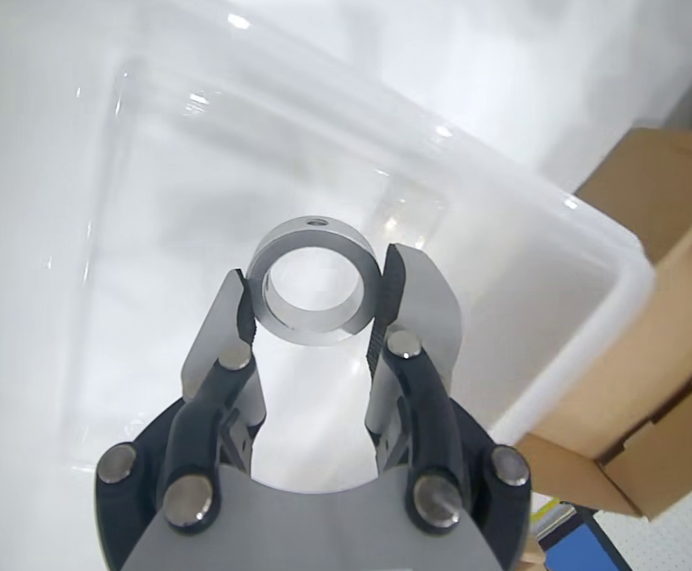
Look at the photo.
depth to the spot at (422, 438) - 2.7 in.
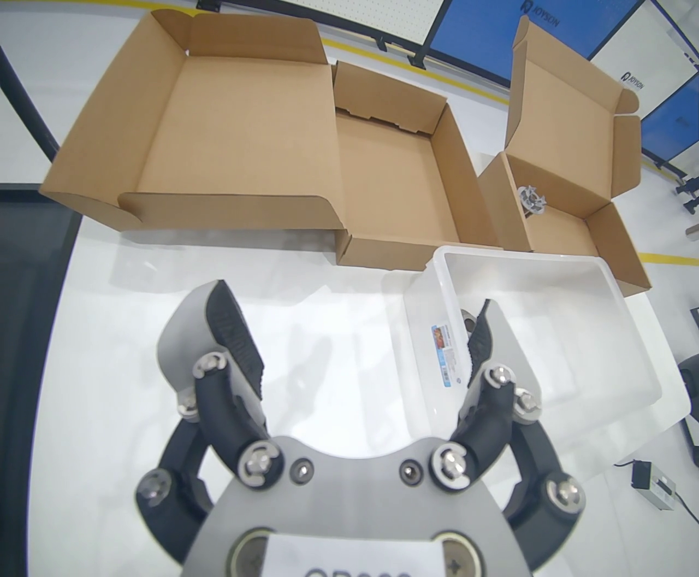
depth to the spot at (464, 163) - 16.2 in.
